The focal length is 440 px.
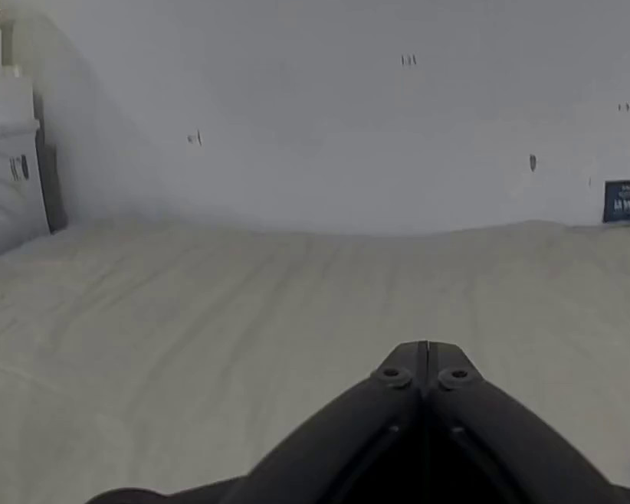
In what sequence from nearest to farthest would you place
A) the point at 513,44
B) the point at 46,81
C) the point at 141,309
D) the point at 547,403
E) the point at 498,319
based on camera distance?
the point at 547,403 < the point at 498,319 < the point at 141,309 < the point at 513,44 < the point at 46,81

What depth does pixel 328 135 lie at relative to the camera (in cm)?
115.0

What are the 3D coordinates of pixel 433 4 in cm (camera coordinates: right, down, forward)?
(28.4, -63.2, 95.3)

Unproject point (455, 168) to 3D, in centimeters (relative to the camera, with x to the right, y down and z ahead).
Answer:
(37.1, -21.7, 109.3)

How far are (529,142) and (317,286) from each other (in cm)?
67.8

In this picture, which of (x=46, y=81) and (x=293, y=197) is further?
(x=46, y=81)

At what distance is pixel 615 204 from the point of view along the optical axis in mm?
1011

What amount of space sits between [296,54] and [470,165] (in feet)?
1.84

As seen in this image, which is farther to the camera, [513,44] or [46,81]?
[46,81]

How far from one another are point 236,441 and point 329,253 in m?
0.59

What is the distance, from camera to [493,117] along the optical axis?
3.344 ft

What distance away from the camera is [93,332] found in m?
0.71

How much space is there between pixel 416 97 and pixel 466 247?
0.41 m

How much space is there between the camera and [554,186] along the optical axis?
104.1 centimetres

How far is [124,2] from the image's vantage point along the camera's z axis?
116.8 cm

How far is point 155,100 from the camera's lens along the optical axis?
1.25 meters

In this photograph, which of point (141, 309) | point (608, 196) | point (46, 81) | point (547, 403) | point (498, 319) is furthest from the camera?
point (46, 81)

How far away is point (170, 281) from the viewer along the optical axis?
0.91m

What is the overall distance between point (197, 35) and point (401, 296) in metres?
0.94

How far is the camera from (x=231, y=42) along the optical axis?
1.13 meters

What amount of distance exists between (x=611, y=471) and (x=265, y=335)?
515 mm

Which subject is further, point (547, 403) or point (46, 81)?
point (46, 81)

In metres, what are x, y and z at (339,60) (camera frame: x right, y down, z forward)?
(0.052, -0.502, 1.069)
